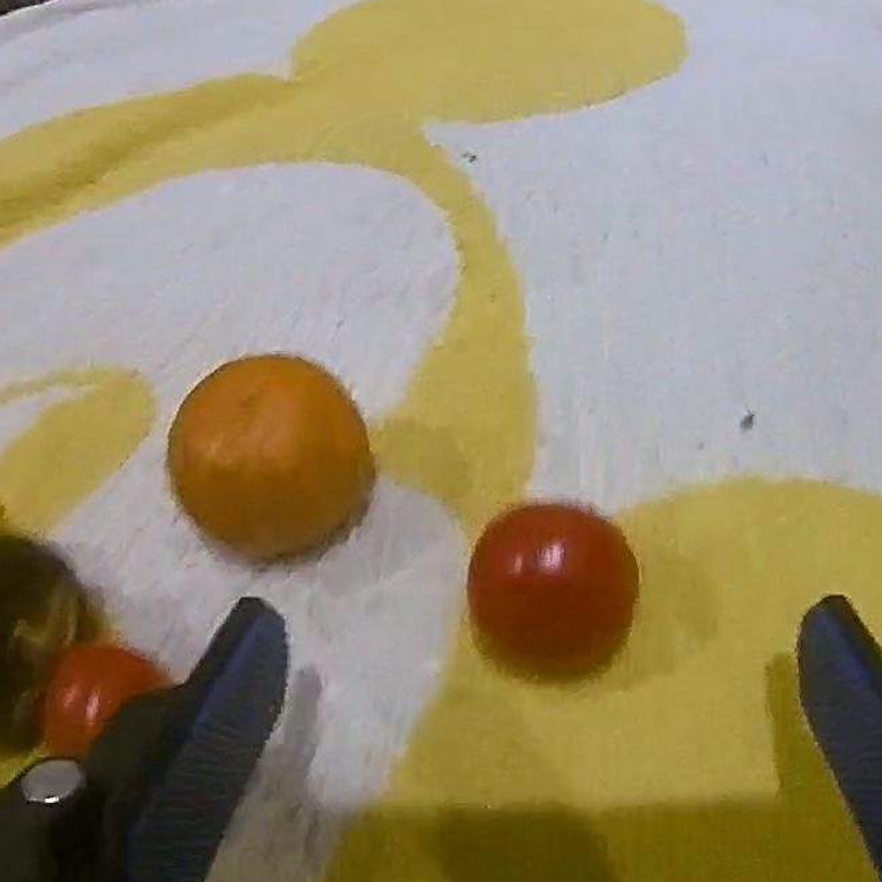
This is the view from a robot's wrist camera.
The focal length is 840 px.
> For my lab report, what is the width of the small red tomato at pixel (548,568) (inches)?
Approx. 1.1 inches.
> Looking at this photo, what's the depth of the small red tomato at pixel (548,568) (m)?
Approx. 0.128 metres.
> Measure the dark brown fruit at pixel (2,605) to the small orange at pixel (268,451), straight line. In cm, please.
Approx. 5.7 centimetres.
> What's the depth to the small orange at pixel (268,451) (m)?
Approx. 0.144 metres.
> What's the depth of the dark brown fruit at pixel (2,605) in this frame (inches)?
Approx. 4.8 inches.
